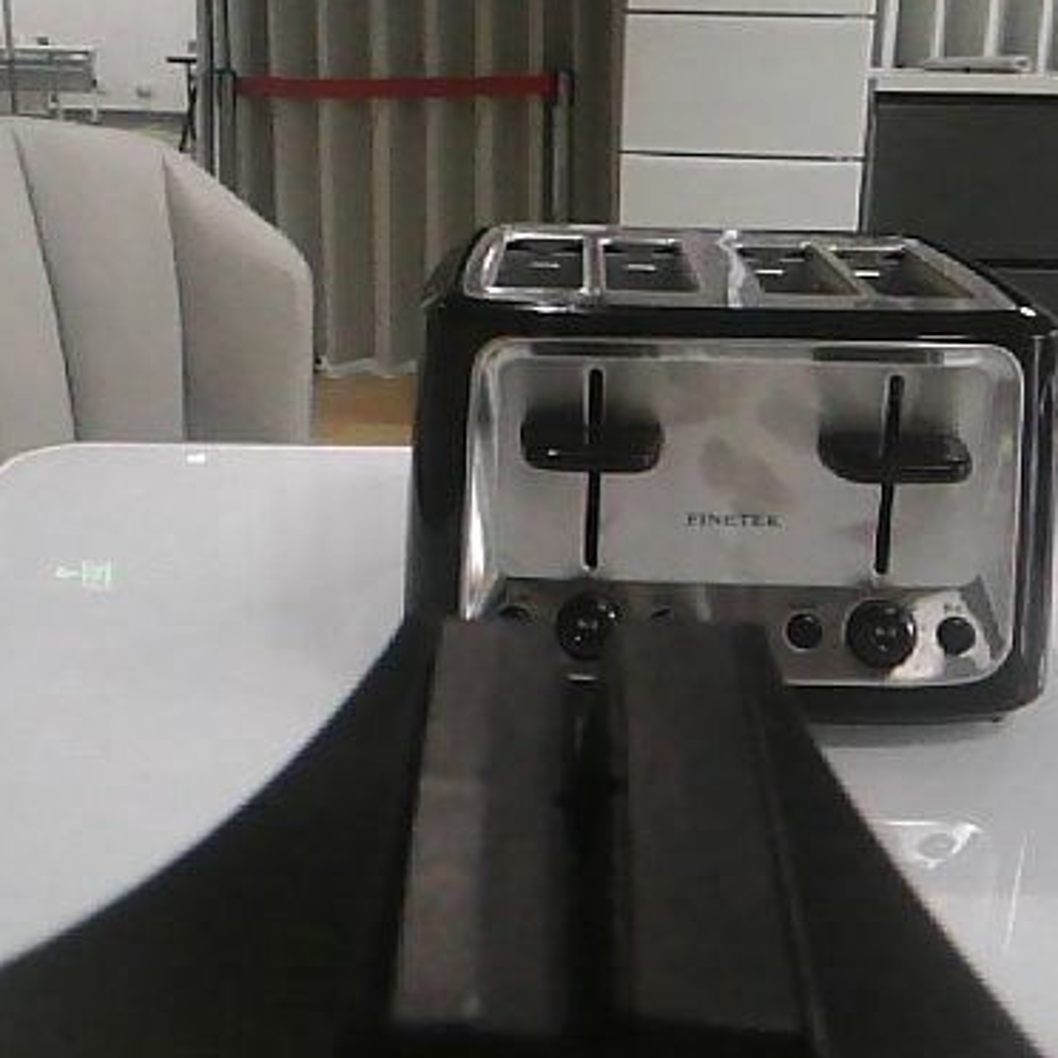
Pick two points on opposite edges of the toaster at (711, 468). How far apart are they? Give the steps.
Actual size: about 25.2 cm
Edges: (413, 451), (1054, 489)
Size in pixels = sqrt((1054 - 413)^2 + (489 - 451)^2) = 642 px
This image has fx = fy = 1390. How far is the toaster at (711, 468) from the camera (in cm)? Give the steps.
Depth = focal length * actual size / size in pixels = 1390 * 25.2 / 642 = 54.6 cm
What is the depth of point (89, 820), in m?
0.501
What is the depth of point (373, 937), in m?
0.075
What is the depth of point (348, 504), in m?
0.835
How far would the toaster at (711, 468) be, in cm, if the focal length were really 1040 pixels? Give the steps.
Depth = focal length * actual size / size in pixels = 1040 * 25.2 / 642 = 40.8 cm
